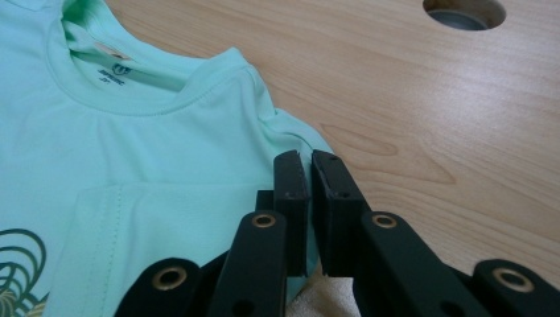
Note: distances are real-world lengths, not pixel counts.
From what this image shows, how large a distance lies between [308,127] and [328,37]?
0.090 m

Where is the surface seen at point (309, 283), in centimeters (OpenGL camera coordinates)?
(0.9, -3.9, -8.9)

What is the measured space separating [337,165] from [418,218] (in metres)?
0.048

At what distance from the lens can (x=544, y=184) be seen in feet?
0.382

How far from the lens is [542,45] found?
162 mm

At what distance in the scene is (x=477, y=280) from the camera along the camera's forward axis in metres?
0.056

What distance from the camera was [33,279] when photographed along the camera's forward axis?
8.4cm

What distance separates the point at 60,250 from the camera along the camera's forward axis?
88mm

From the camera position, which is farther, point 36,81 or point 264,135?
point 36,81

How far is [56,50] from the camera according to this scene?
0.167 metres

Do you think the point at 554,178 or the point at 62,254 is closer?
the point at 62,254

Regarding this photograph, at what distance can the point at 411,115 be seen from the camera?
0.457ft

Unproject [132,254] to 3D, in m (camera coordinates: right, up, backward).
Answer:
(-0.044, -0.029, -0.085)

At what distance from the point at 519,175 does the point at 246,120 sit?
0.380 ft

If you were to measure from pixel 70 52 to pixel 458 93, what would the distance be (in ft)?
0.721

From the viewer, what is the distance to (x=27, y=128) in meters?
0.129

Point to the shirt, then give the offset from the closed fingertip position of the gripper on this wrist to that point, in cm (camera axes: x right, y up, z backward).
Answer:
(152,152), offset (-5.8, 0.9, 0.1)

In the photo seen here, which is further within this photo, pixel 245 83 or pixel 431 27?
pixel 431 27
